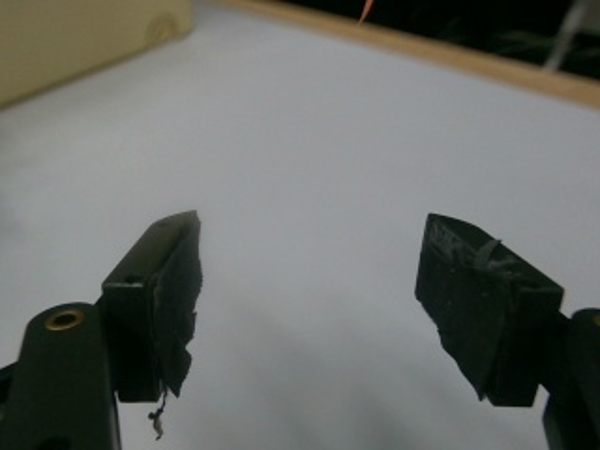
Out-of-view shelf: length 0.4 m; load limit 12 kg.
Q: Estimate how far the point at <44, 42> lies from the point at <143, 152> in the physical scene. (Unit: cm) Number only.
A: 16.6
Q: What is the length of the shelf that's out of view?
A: The shelf is 0.4 m long.
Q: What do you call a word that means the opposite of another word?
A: A word with the opposite meaning is called an antonym.
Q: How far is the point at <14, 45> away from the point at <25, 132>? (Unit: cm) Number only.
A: 8.0
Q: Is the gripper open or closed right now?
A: It is open
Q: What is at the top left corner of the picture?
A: A yellowish-beige box-like object
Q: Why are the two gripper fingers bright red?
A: They aren't red; the gripper fingers are black or very dark.
